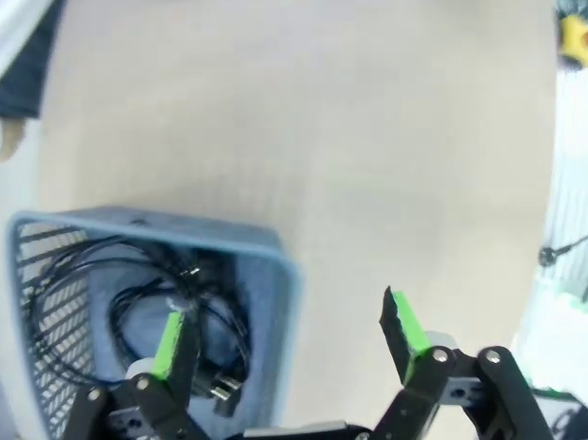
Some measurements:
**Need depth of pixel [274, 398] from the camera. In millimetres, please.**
231 millimetres

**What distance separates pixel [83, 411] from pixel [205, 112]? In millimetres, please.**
283 millimetres

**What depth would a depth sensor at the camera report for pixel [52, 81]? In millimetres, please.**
295 millimetres

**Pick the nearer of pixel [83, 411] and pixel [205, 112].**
pixel [83, 411]

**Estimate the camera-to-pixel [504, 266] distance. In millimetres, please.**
349 millimetres

